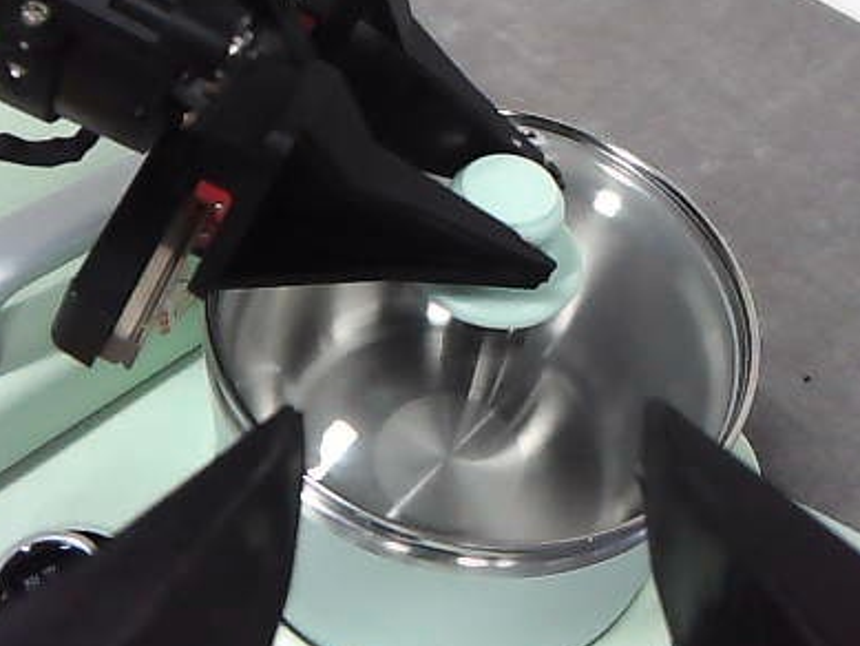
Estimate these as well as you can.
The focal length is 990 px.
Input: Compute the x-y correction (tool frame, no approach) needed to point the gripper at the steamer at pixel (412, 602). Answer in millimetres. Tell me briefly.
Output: 16 millimeters left and 116 millimeters down, then it's aligned.
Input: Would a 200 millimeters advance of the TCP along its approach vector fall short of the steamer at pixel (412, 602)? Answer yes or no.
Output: No
